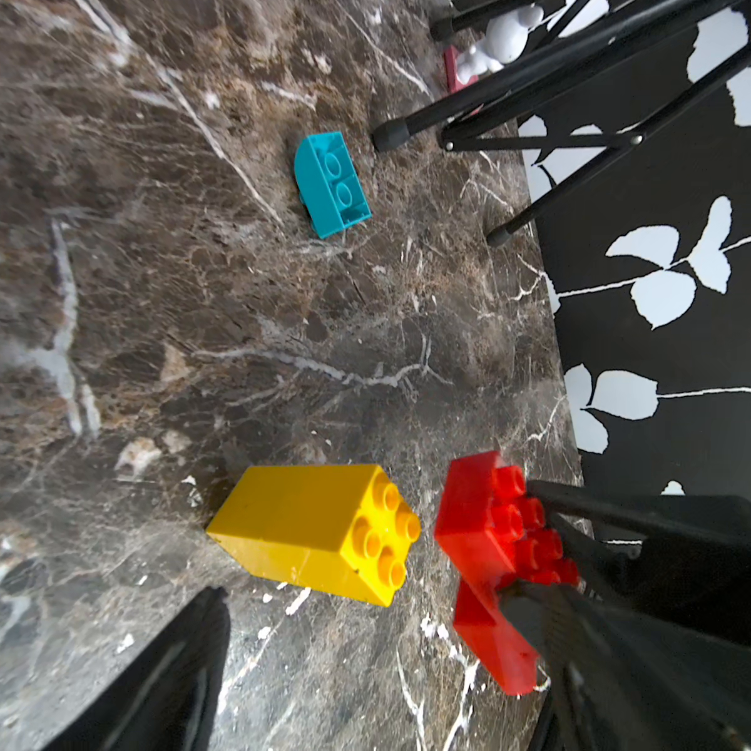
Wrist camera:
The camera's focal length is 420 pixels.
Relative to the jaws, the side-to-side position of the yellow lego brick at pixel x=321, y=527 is 0.8 in left.
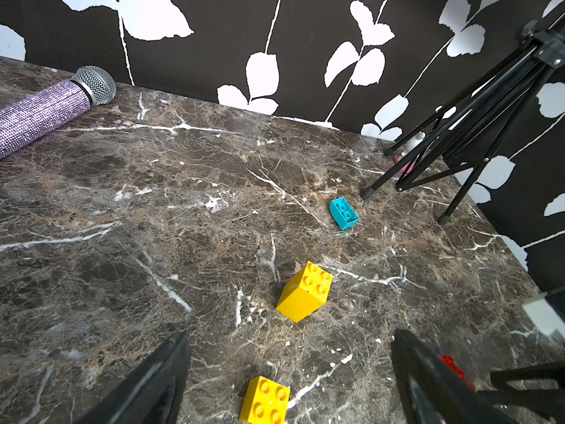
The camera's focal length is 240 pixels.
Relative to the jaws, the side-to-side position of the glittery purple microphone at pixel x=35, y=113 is 12.0 in left.
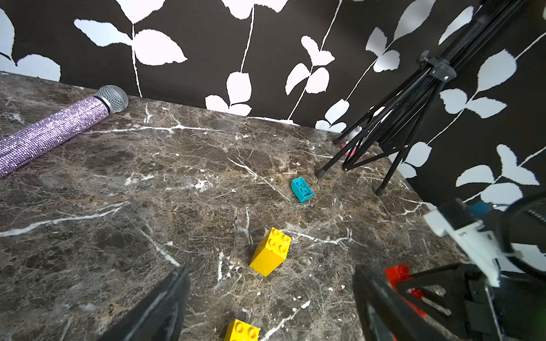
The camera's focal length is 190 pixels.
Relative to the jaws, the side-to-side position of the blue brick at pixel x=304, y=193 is 3.2 in right.
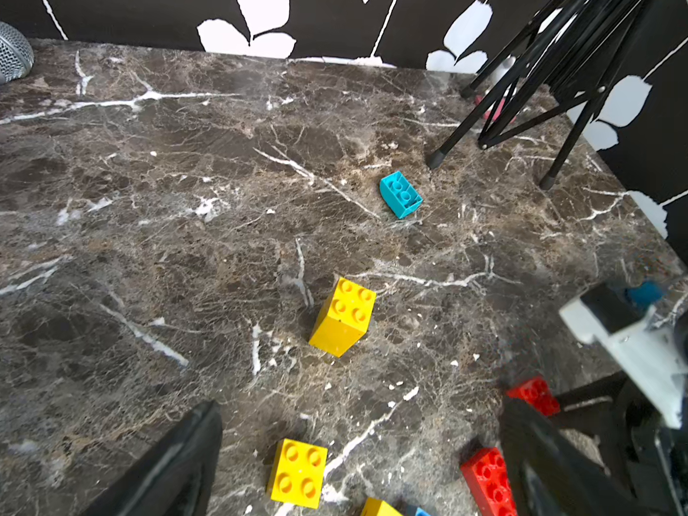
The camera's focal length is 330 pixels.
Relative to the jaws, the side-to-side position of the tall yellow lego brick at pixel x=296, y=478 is 1.5 in left.
